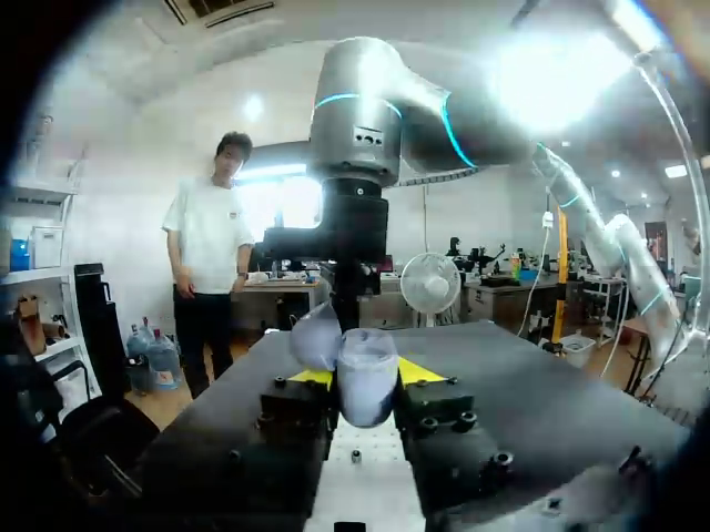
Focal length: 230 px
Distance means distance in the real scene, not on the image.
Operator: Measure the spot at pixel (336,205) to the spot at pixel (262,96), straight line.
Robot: Approximately 2.391 m.
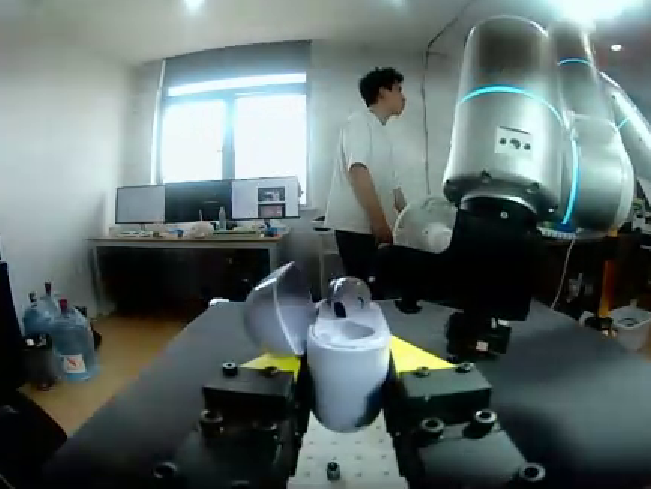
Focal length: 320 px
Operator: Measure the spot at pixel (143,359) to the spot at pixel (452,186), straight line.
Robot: Approximately 2.112 m.
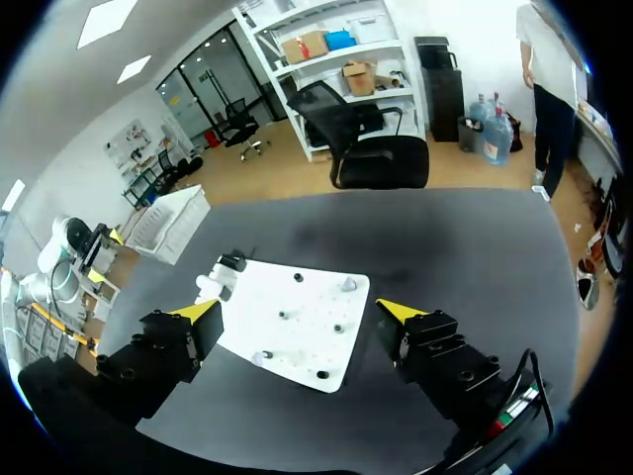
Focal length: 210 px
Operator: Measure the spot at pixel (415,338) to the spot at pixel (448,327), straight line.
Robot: Approximately 0.017 m.
